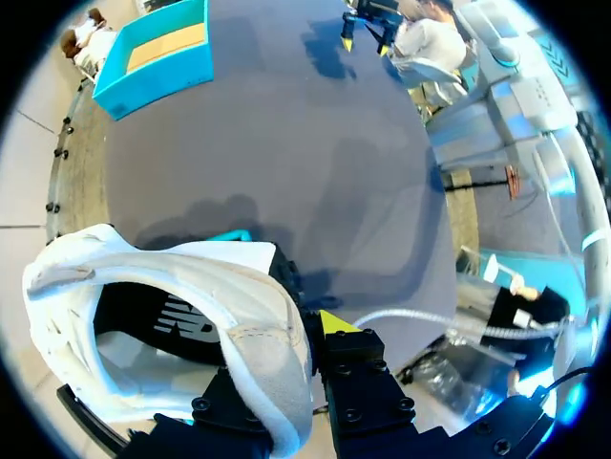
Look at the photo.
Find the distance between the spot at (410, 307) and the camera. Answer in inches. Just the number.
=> 21.3
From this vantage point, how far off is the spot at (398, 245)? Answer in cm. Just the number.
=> 51.4
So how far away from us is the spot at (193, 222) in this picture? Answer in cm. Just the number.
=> 38.0
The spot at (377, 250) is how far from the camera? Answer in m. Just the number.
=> 0.495
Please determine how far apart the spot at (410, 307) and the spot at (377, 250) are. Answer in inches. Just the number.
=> 9.5
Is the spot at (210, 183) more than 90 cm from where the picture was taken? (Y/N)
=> N
